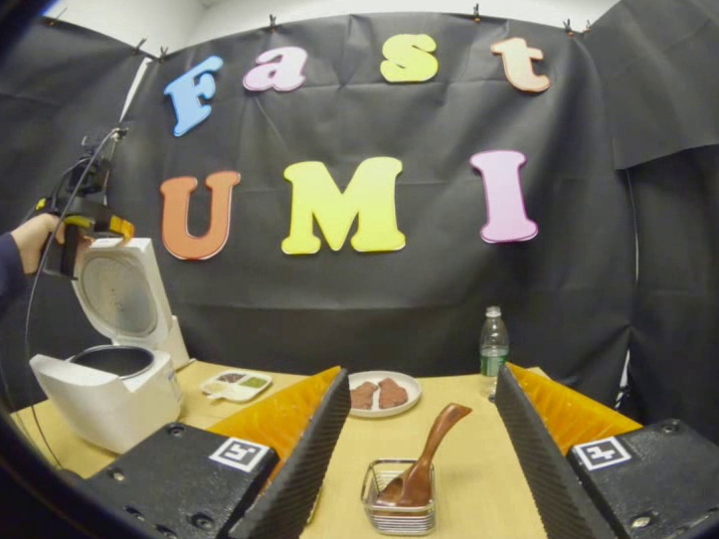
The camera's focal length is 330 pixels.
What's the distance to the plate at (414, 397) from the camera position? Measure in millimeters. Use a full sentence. The z-distance from the camera to the plate at (414, 397) is 633 mm.
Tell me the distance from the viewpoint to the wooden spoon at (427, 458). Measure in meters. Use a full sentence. The depth of the wooden spoon at (427, 458) is 0.294 m.
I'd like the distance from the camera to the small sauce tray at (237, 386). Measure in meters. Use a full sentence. The small sauce tray at (237, 386) sits 0.711 m from the camera.
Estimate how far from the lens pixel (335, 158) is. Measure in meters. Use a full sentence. In this image, the depth of pixel (335, 158) is roughly 0.898 m.
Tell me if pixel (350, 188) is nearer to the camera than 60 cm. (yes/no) no
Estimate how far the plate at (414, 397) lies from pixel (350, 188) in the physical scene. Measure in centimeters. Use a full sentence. The 3D distance between pixel (350, 188) and the plate at (414, 397) comes to 64.6 cm.
